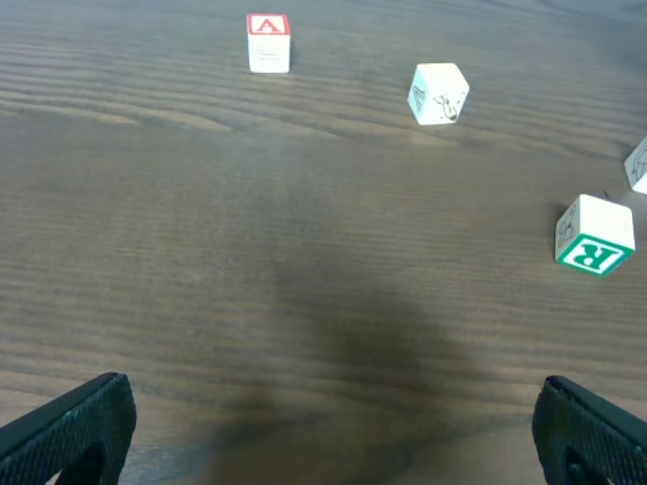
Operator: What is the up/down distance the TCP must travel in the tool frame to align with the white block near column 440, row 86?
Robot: up by 3.7 cm
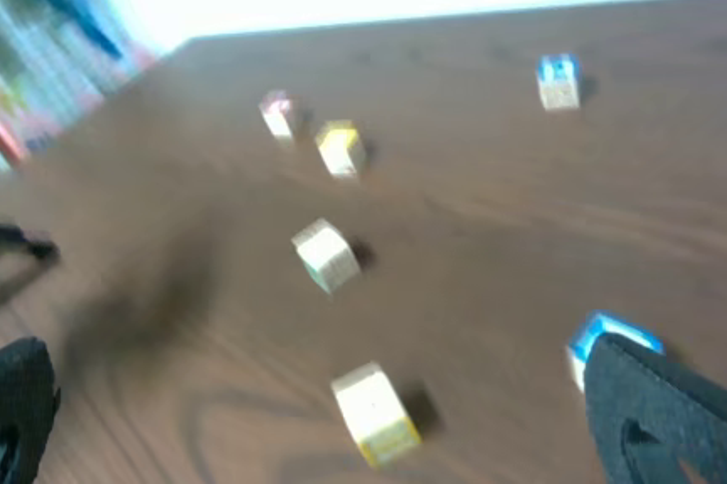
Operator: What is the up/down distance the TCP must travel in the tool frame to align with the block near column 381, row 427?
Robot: down by 15.9 cm
